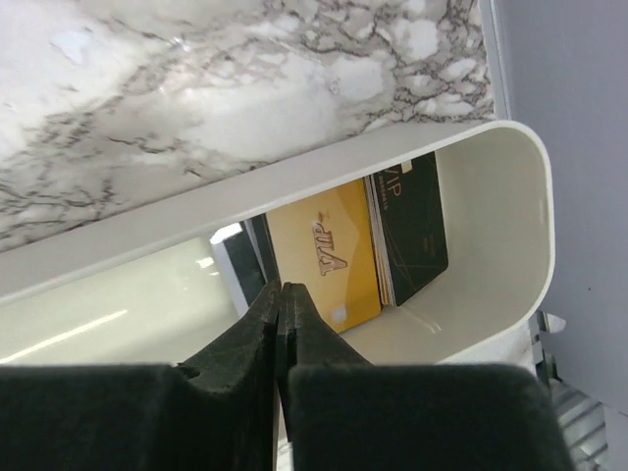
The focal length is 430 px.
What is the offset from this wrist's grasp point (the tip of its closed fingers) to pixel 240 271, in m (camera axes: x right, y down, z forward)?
(-0.025, -0.002, 0.056)

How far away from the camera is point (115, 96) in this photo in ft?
0.624

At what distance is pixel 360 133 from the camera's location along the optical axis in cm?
24.0

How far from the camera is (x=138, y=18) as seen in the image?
18.6 cm

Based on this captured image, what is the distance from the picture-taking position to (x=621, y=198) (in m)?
0.283

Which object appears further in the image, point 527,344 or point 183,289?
point 527,344

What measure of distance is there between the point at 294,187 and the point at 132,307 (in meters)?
0.111

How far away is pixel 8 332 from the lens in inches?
7.76

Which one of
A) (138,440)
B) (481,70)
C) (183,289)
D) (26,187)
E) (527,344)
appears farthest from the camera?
(527,344)

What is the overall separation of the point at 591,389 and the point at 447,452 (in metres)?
0.445

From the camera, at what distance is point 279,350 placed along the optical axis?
3.43 inches

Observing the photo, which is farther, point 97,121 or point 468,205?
point 468,205

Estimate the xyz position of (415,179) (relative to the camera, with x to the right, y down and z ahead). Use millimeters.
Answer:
(54, -30, 229)

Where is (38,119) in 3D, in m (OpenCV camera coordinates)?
(-0.120, -0.051, 0.181)

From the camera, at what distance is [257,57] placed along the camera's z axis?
0.686ft

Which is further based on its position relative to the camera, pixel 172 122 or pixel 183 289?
pixel 183 289

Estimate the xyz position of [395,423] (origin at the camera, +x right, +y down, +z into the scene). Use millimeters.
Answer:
(6, 14, 31)

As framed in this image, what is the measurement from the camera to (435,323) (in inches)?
8.69

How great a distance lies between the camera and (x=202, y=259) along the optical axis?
22.3 centimetres

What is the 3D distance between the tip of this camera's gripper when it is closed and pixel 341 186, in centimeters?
8.0

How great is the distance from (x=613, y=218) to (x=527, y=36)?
13.7cm

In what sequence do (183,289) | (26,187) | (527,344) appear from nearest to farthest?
1. (26,187)
2. (183,289)
3. (527,344)

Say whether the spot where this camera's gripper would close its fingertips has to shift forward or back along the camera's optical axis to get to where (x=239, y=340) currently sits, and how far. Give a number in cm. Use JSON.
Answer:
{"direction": "back", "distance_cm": 5.8}

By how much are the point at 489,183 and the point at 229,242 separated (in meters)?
0.132

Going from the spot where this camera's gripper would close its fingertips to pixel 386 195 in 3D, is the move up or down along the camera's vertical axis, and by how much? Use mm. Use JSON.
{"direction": "up", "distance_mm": 40}

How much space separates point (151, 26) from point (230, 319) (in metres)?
0.151

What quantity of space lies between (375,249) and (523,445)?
19.9 centimetres
